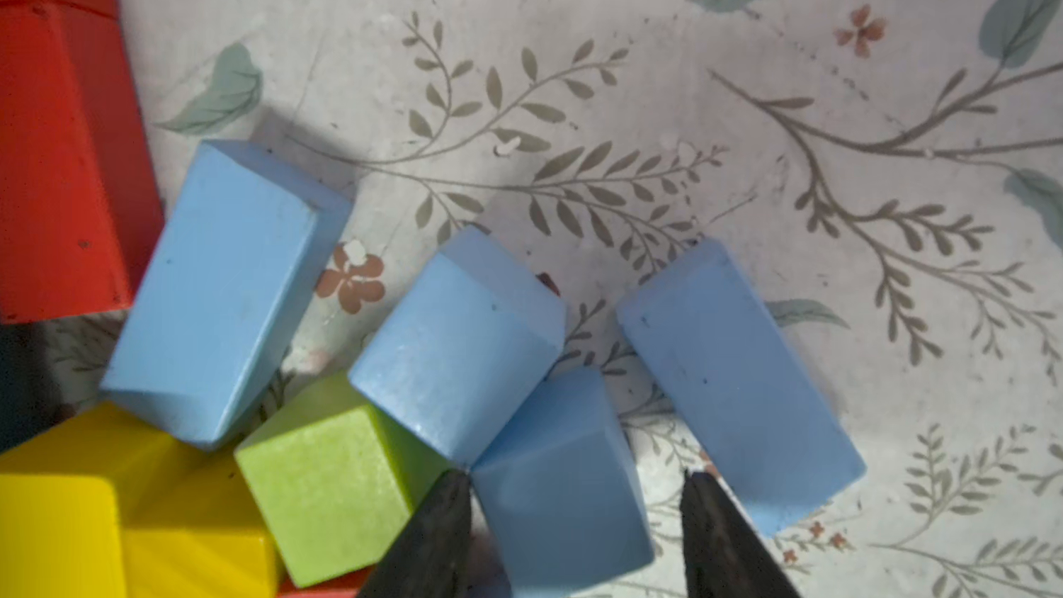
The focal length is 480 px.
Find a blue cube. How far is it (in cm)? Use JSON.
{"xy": [466, 343], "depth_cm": 9.3}
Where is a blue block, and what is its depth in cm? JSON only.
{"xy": [253, 226], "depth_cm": 10.2}
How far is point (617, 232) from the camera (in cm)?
11.7
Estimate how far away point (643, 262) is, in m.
0.118
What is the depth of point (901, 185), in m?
0.115
